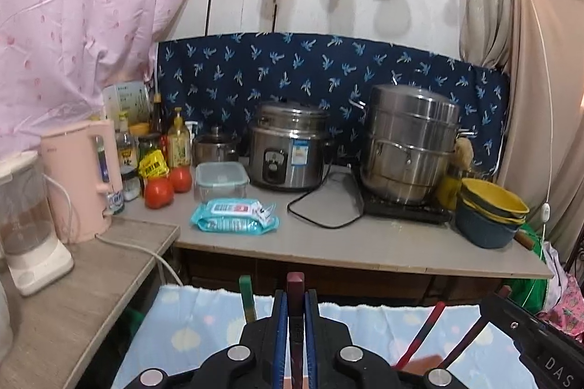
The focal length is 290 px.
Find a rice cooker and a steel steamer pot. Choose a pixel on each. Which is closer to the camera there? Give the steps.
Rice cooker: at (287, 148), depth ≈ 80.0 cm
Steel steamer pot: at (411, 148), depth ≈ 69.5 cm
Comparison: 69.5 < 80.0
Answer: steel steamer pot
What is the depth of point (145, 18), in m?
0.70
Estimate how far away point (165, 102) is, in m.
1.04
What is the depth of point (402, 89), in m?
0.66
